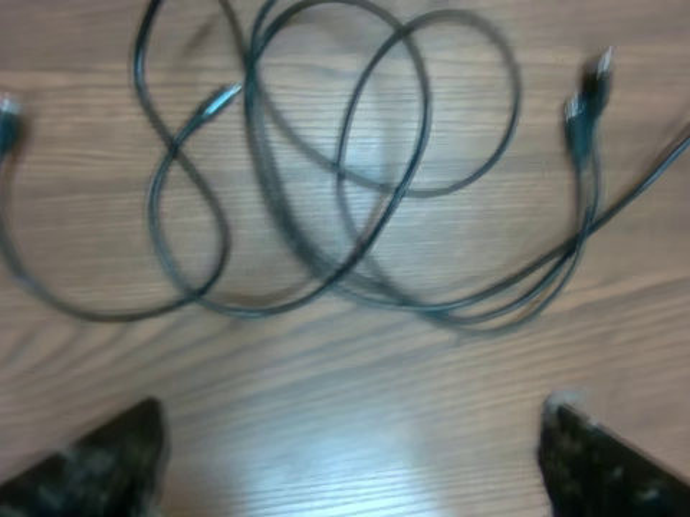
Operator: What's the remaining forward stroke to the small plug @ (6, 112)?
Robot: about 0.222 meters
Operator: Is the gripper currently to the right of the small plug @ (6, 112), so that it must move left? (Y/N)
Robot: Y
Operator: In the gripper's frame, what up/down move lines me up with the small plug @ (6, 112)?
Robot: up by 0.029 meters
